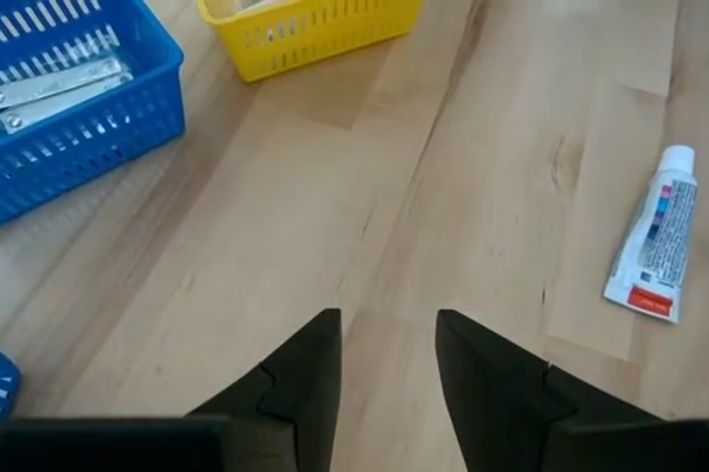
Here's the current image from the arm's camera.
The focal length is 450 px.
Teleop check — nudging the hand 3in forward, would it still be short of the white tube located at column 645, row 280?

Yes.

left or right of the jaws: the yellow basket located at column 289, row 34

It's left for the yellow basket.

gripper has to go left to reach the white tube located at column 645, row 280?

No.

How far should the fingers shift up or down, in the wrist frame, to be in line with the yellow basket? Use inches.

About 3.5in up.

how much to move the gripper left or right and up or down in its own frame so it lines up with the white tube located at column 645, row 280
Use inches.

It's 5.6in right and 1.4in down.

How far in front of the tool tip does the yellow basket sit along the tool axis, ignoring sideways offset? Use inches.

Around 8.0in to go.

